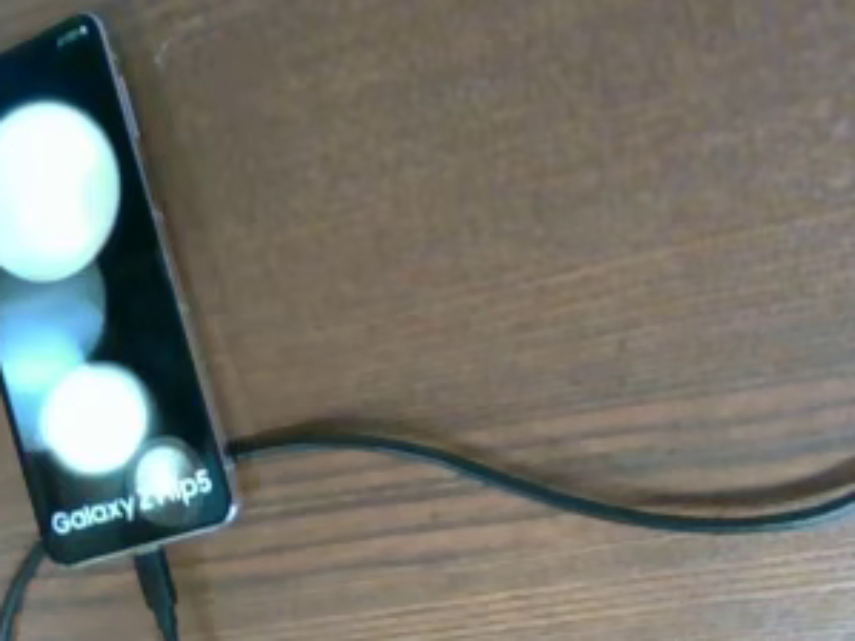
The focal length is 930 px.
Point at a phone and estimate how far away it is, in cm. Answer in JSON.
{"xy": [35, 138], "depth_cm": 29.5}
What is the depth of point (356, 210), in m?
0.27
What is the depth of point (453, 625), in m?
0.28
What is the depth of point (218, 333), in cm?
29.2
